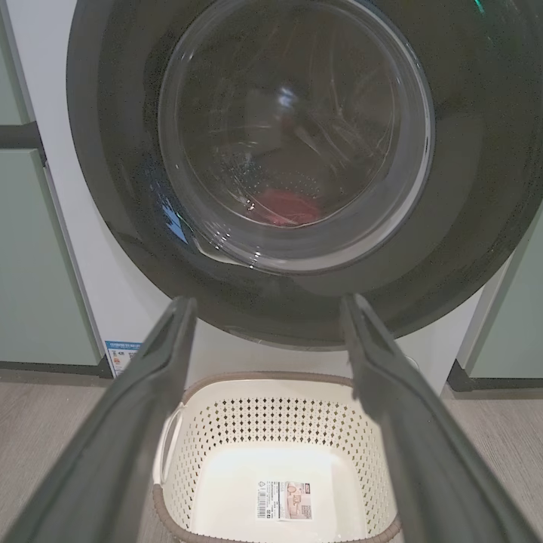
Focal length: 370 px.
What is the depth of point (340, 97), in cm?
42.6
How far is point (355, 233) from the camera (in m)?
0.489
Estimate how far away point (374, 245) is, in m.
0.471
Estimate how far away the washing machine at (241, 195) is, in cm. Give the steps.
Physical size ≈ 55.8 cm
Edges: (53, 195), (542, 195)
Size in pixels = 542 − 53 = 489 px
Depth = focal length × physical size / size in pixels = 370 × 55.8 / 489 = 42.2 cm
